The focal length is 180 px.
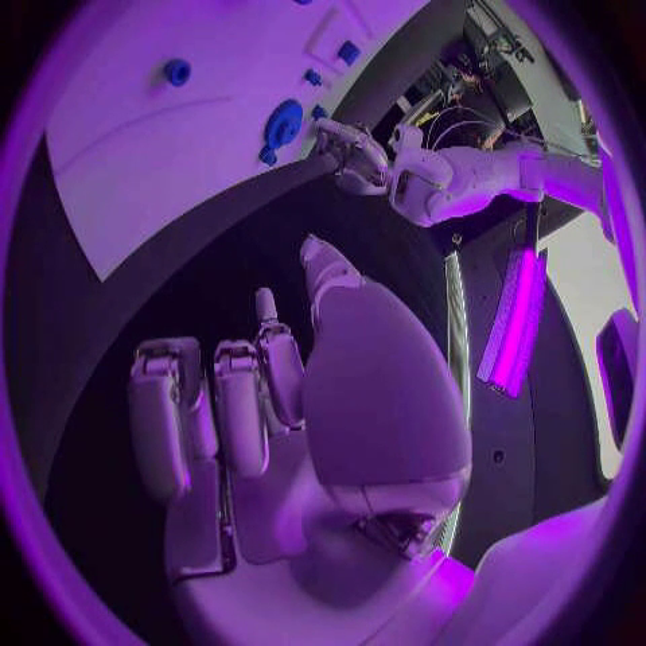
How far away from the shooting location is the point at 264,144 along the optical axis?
196 millimetres

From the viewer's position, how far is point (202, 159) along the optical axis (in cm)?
13.3

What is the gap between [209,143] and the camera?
0.409ft

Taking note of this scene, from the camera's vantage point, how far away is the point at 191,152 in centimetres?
11.5

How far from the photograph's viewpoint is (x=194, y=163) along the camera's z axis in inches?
5.03
